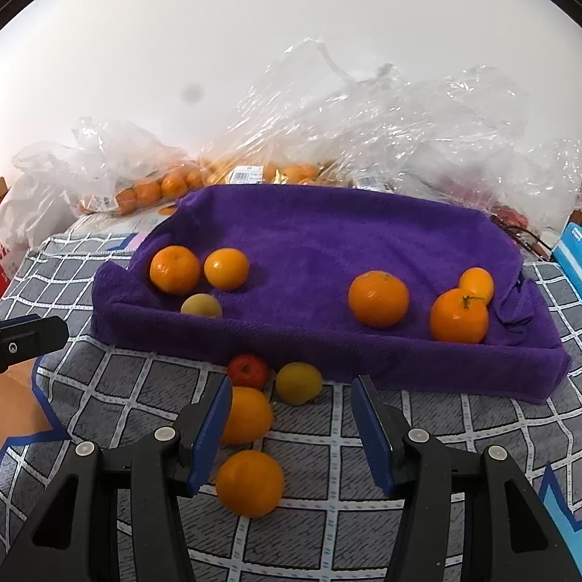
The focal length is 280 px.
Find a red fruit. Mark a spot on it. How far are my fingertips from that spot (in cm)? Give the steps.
Where the fingertips would meet: pixel (293, 386), depth ≈ 12.9 cm
Red fruit: pixel (248, 370), depth ≈ 15.2 cm
Forward = object depth − fingertip depth = 15.2 − 12.9 = 2.3 cm
Right of the fingertips ≈ -2.5 cm
Down from the fingertips ≈ -0.3 cm
Total distance = √(forward² + right² + down²) = √(2.3² + (-2.5)² + (-0.3)²) = 3.4 cm
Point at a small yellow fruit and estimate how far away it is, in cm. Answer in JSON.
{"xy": [201, 306], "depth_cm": 17.6}
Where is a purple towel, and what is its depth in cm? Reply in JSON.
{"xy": [323, 237], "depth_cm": 27.0}
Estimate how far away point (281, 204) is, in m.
0.292
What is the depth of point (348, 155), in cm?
30.0
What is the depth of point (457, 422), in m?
0.140
